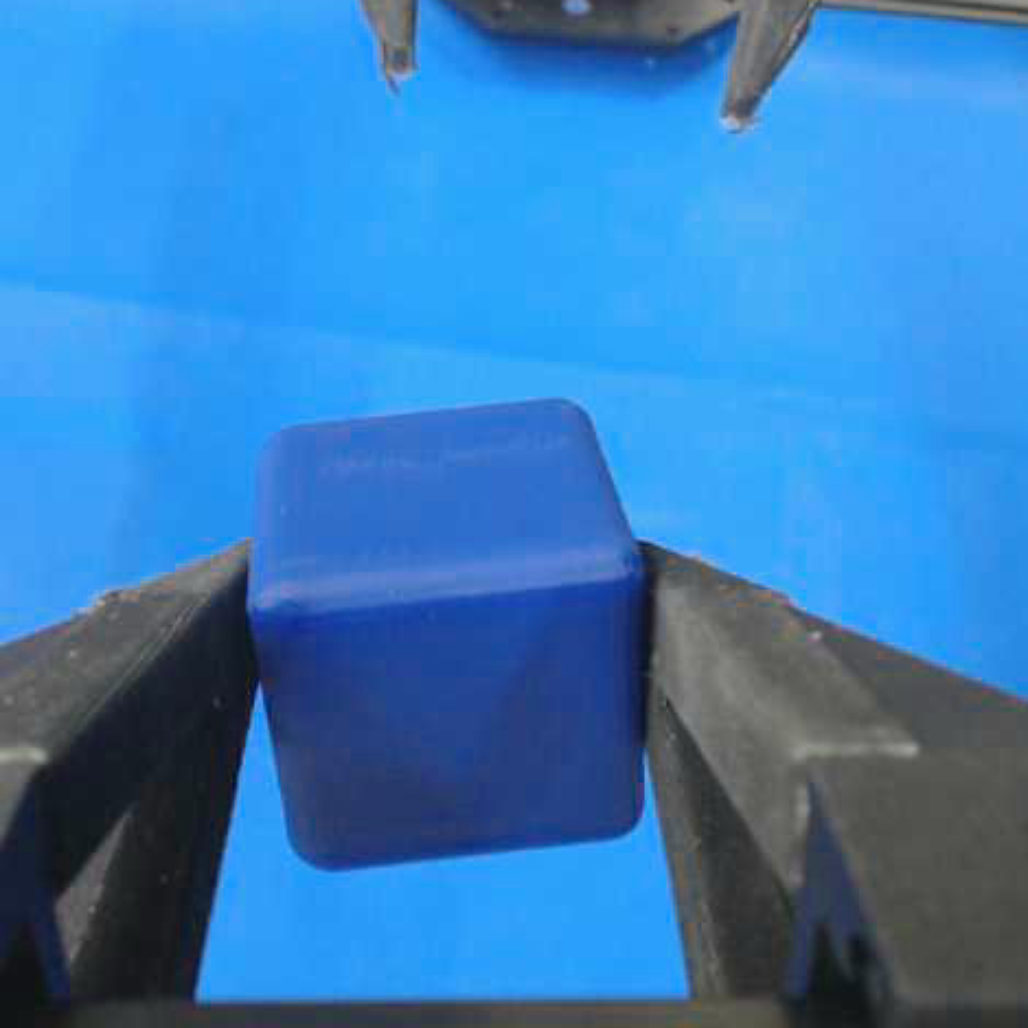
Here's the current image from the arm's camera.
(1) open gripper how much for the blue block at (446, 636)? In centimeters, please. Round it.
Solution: 4 centimeters.
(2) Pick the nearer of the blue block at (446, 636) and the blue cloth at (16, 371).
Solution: The blue block.
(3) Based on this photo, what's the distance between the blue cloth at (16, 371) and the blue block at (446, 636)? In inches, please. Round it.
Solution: 16 inches.
